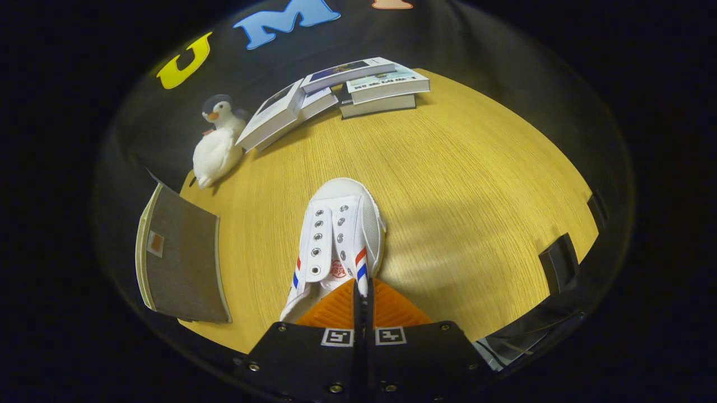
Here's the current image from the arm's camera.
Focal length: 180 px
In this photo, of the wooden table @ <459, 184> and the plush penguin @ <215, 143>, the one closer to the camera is the wooden table.
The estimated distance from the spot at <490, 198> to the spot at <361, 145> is 22 centimetres.
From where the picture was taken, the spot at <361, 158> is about 27 centimetres away.
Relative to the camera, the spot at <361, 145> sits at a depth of 29 centimetres.
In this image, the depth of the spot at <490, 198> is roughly 19 centimetres.
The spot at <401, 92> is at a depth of 29 centimetres.
